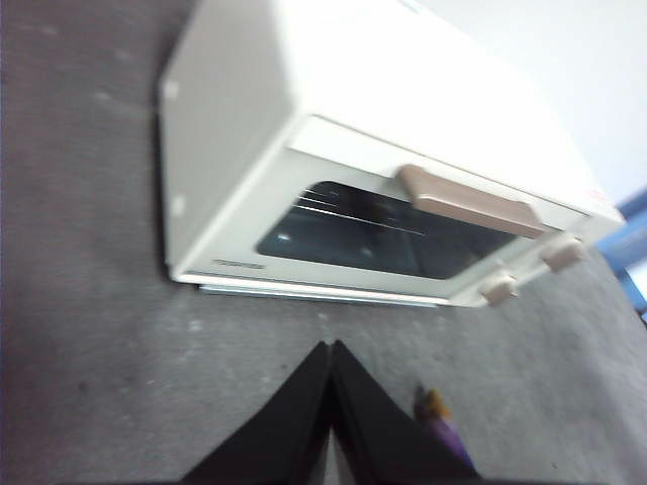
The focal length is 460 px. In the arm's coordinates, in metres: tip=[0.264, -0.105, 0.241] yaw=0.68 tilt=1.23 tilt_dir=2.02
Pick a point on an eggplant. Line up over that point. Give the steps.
Eggplant: at (442, 429)
Spot straight below the gripper: below the image
Gap right in the image: about 0.243 m
Gap up in the image: about 0.112 m
Image right, in the arm's axes = (cos(yaw), sin(yaw)) = (cos(0.68), sin(0.68)) = (0.778, 0.629)
Image up, in the arm's axes = (-sin(yaw), cos(yaw)) = (-0.629, 0.778)
Move = gap right * image right + gap up * image up = 0.243 * (0.778, 0.629) + 0.112 * (-0.629, 0.778) = (0.119, 0.240) m
Target = tip + move = (0.264, -0.105) + (0.119, 0.240) = (0.383, 0.135) m
Length of the move = sqrt(0.119^2 + 0.240^2) = 0.268 m
Lined up before the move (within 0.02 m)? 0.268 >= 0.02, so no
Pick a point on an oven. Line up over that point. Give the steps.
Oven: at (303, 100)
Spot straight below the gripper: below the image
Gap right in the image: about -0.013 m
Gap up in the image: about 0.138 m
Image right, in the arm's axes = (cos(yaw), sin(yaw)) = (cos(0.68), sin(0.68)) = (0.778, 0.629)
Image up, in the arm's axes = (-sin(yaw), cos(yaw)) = (-0.629, 0.778)
Move = gap right * image right + gap up * image up = -0.013 * (0.778, 0.629) + 0.138 * (-0.629, 0.778) = (-0.097, 0.099) m
Target = tip + move = (0.264, -0.105) + (-0.097, 0.099) = (0.167, -0.006) m
Length of the move = sqrt((-0.097)^2 + 0.099^2) = 0.139 m
Lined up before the move (within 0.02 m)? 0.139 >= 0.02, so no
